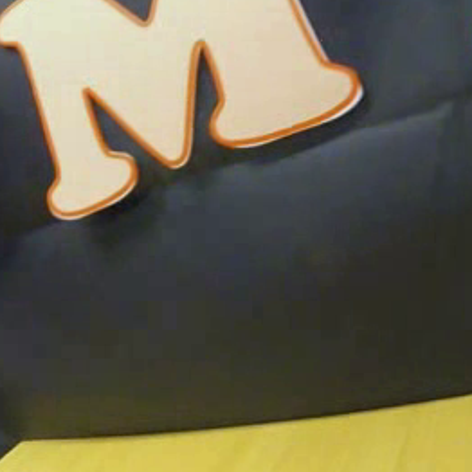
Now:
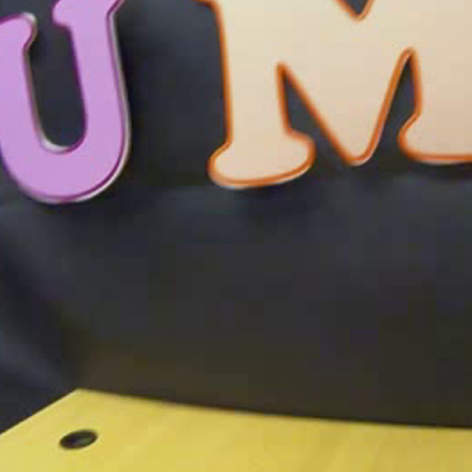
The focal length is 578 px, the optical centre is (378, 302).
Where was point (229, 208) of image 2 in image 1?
[82, 238]
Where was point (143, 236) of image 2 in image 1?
[20, 284]
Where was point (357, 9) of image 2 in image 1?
[143, 16]
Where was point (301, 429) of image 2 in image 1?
[213, 440]
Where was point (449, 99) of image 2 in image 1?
[250, 80]
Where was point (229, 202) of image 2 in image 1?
[79, 233]
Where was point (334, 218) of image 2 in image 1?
[178, 225]
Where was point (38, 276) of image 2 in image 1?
out of view
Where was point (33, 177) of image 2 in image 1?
out of view
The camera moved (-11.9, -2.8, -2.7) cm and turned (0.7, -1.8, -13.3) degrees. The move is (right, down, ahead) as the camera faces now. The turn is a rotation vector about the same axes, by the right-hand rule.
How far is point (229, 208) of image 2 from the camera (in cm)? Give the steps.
Same point in image 1: (82, 238)
Lens distortion: too large to triangulate
Estimated depth ≈ 63.6 cm
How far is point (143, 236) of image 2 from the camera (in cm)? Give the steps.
Same point in image 1: (20, 284)
Lens distortion: too large to triangulate
Estimated depth ≈ 65.6 cm
